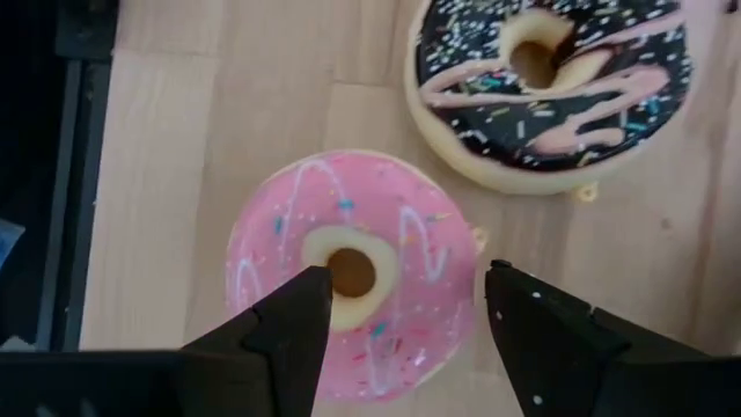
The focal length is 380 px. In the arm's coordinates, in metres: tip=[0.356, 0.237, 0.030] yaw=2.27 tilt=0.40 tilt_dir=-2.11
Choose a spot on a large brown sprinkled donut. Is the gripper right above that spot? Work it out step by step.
Large brown sprinkled donut: at (534, 119)
Spot straight below the gripper: (408, 274)
Error right in the image ~ 0.035 m
Error up in the image ~ 0.043 m
Image right, in the arm's axes = (cos(yaw), sin(yaw)) = (cos(2.27), sin(2.27)) = (-0.644, 0.765)
Image up, in the arm's axes = (-sin(yaw), cos(yaw)) = (-0.765, -0.644)
Move = error right * image right + error up * image up = 0.035 * (-0.644, 0.765) + 0.043 * (-0.765, -0.644) = (-0.055, -0.001) m
Target = tip + move = (0.356, 0.237) + (-0.055, -0.001) = (0.301, 0.236) m
Distance to move = sqrt((-0.055)**2 + (-0.001)**2) = 0.055 m
Lined up (within 0.02 m)? 0.055 >= 0.02, so no
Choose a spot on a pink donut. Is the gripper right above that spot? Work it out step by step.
Pink donut: at (351, 200)
Spot straight below the gripper: (408, 274)
Error right in the image ~ -0.016 m
Error up in the image ~ 0.021 m
Image right, in the arm's axes = (cos(yaw), sin(yaw)) = (cos(2.27), sin(2.27)) = (-0.644, 0.765)
Image up, in the arm's axes = (-sin(yaw), cos(yaw)) = (-0.765, -0.644)
Move = error right * image right + error up * image up = -0.016 * (-0.644, 0.765) + 0.021 * (-0.765, -0.644) = (-0.006, -0.026) m
Target = tip + move = (0.356, 0.237) + (-0.006, -0.026) = (0.350, 0.211) m
Distance to move = sqrt((-0.006)**2 + (-0.026)**2) = 0.027 m
Lined up (within 0.02 m)? 0.027 >= 0.02, so no
